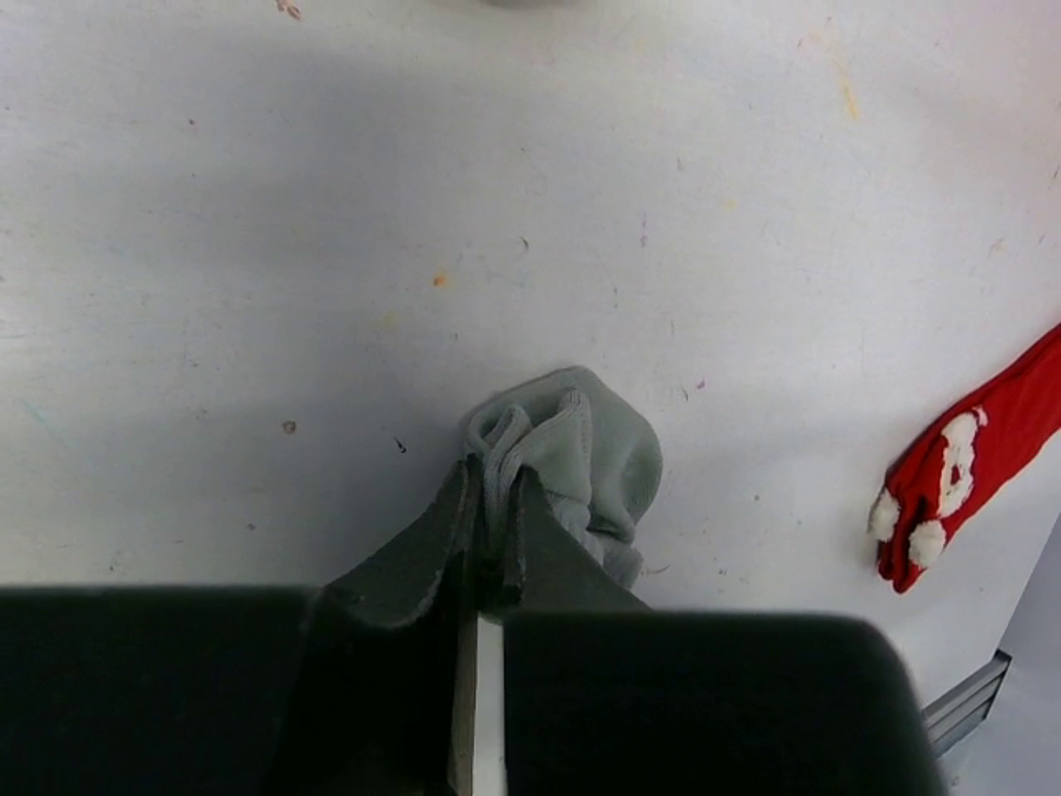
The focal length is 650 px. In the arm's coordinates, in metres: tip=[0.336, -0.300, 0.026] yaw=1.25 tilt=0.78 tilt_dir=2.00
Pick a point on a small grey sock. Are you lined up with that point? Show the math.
Small grey sock: pixel (584, 451)
Spot straight below the gripper: (473, 458)
Error right in the picture ≈ 0.022 m
Error up in the picture ≈ 0.002 m
Picture right, in the arm's axes = (cos(yaw), sin(yaw)) = (cos(1.25), sin(1.25)) = (0.315, 0.949)
Picture up, in the arm's axes = (-sin(yaw), cos(yaw)) = (-0.949, 0.315)
Move = error right * picture right + error up * picture up = 0.022 * (0.315, 0.949) + 0.002 * (-0.949, 0.315) = (0.005, 0.022) m
Target = tip + move = (0.336, -0.300) + (0.005, 0.022) = (0.341, -0.278) m
Length of the move = sqrt(0.005^2 + 0.022^2) = 0.023 m
Lined up (within 0.02 m)? 0.023 >= 0.02, so no
